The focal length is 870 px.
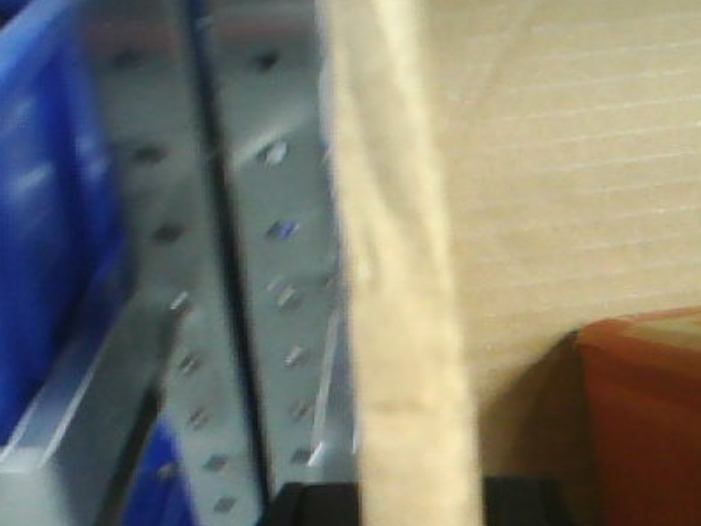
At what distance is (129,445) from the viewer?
1.453 feet

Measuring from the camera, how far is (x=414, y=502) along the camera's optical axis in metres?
0.074

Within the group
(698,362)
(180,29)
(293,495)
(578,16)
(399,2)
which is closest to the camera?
(399,2)

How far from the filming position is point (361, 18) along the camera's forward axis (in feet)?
0.247

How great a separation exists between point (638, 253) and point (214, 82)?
19.4cm

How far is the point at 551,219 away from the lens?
249 millimetres

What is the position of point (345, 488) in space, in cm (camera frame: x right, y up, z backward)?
(-0.1, -2.8, -10.7)

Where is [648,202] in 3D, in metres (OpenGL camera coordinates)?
(0.087, 0.018, -0.250)

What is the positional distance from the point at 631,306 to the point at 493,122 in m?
0.067

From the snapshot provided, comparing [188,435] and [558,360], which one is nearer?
[558,360]

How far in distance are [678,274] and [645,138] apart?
0.041 m

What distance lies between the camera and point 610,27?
0.811ft

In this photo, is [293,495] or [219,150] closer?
[293,495]

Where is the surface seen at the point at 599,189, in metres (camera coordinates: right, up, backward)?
(0.072, 0.021, -0.249)

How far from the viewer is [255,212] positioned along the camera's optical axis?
16.00 inches

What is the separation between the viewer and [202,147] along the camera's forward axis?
38.6 cm

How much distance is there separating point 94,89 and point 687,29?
0.242m

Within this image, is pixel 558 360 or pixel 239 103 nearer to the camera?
pixel 558 360

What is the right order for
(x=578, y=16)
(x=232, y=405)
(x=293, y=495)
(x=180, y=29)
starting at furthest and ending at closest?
(x=232, y=405) > (x=180, y=29) > (x=578, y=16) > (x=293, y=495)

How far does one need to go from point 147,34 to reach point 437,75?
155mm

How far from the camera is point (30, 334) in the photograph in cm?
39.4

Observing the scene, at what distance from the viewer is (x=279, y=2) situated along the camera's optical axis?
327 millimetres

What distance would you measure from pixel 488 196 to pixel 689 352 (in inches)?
3.35
